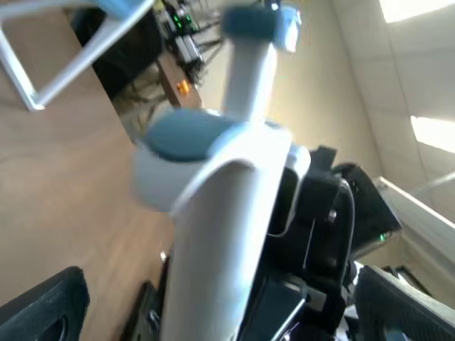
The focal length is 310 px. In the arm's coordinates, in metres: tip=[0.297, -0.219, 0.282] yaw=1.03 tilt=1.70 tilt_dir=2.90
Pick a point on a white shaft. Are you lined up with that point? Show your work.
White shaft: at (225, 218)
Where the gripper would land if lowered vertically: (177, 299)
Offset right in the image ≈ -0.022 m, after correcting for the viewing angle (in raw pixels, the point is right of the landing spot)
Offset up in the image ≈ -0.012 m, after correcting for the viewing angle (in raw pixels, the point is above the landing spot)
Image right, in the arm's axes = (cos(yaw), sin(yaw)) = (cos(1.03), sin(1.03)) = (0.515, 0.857)
Image up, in the arm's axes = (-sin(yaw), cos(yaw)) = (-0.857, 0.515)
Move = offset right * image right + offset up * image up = -0.022 * (0.515, 0.857) + (-0.012) * (-0.857, 0.515) = (-0.001, -0.025) m
Goal = tip + move = (0.297, -0.219) + (-0.001, -0.025) = (0.296, -0.244) m
Distance to move = sqrt((-0.001)^2 + (-0.025)^2) = 0.025 m
Lined up (within 0.02 m)? 0.025 >= 0.02, so no
